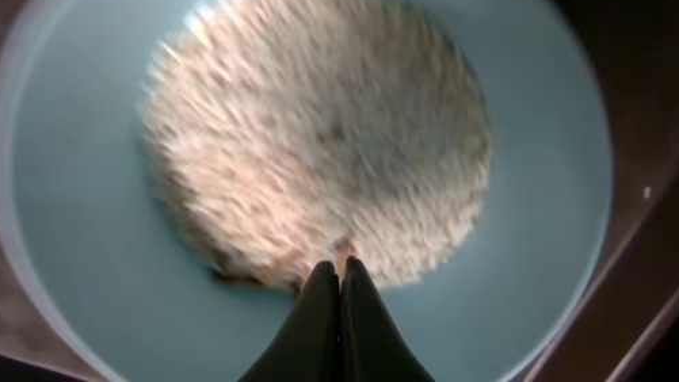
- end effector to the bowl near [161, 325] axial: 0.7 inches.
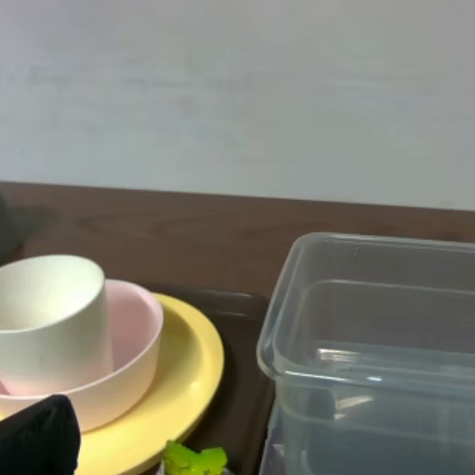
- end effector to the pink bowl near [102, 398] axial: 5.9 inches.
